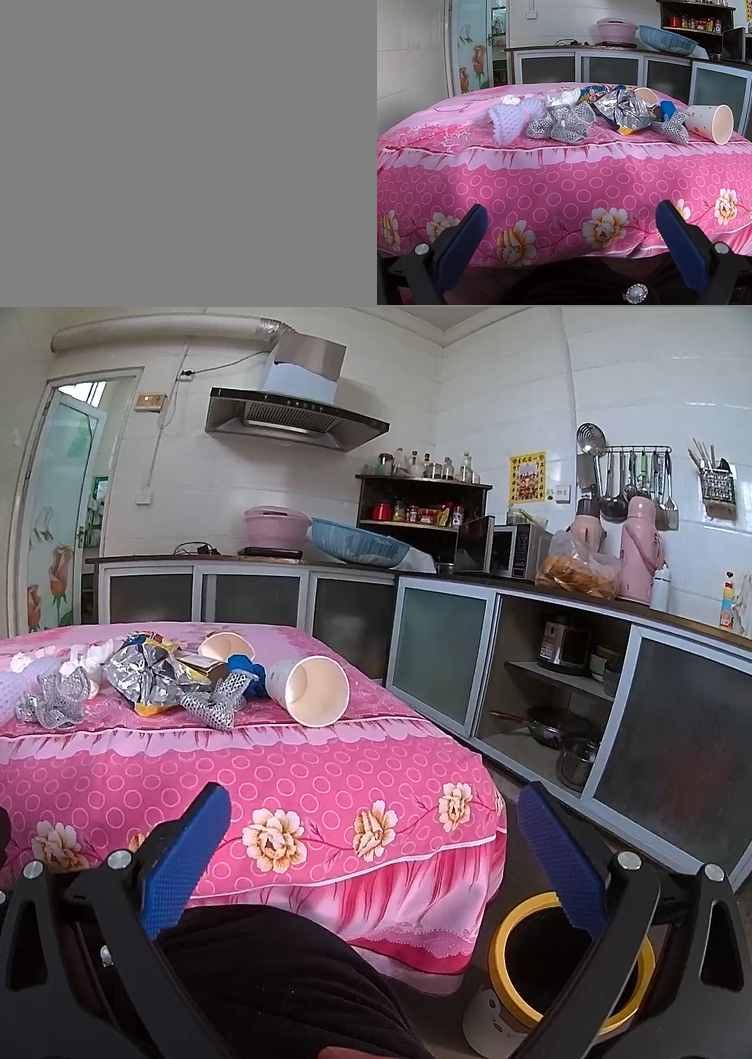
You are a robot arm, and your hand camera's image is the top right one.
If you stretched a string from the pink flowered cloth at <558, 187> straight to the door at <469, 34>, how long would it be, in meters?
2.363

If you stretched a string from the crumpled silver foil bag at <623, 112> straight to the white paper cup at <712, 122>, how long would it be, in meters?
0.156

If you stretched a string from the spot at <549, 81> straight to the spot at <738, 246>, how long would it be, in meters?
1.374

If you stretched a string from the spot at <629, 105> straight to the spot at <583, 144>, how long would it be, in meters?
0.111

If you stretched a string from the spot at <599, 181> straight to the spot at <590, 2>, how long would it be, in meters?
1.981

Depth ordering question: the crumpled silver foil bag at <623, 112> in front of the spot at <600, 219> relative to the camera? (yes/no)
no

